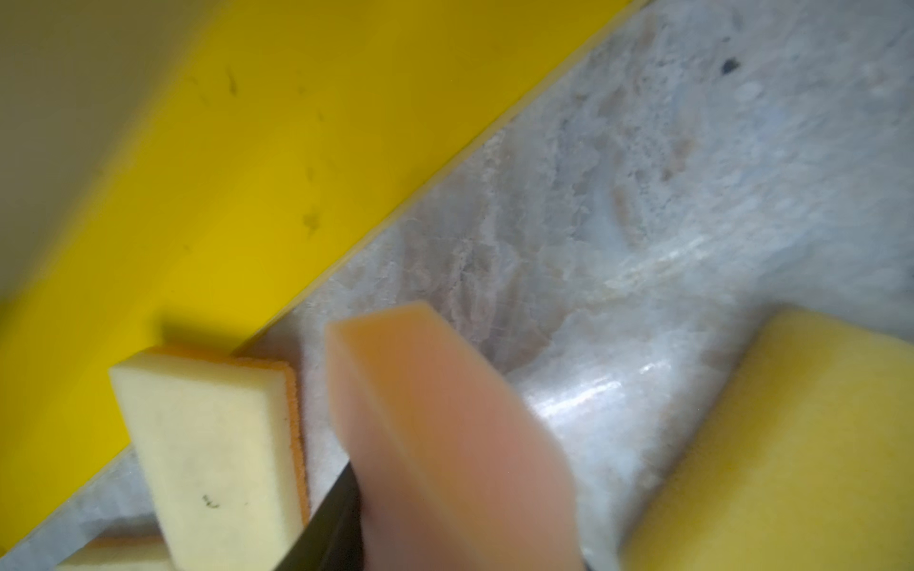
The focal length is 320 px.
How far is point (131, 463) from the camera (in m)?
0.198
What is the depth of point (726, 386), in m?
0.104
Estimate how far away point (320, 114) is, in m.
0.109
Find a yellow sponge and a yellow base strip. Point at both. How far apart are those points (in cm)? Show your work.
Yellow sponge: pixel (788, 490), depth ≈ 8.3 cm
Yellow base strip: pixel (319, 103), depth ≈ 10.8 cm
Difference in the image plane ≈ 17.0 cm
Depth difference = 10.8 - 8.3 = 2.5 cm
Distance = √(difference in the image plane² + depth difference²) = √(17.0² + 2.5²) = 17.2 cm
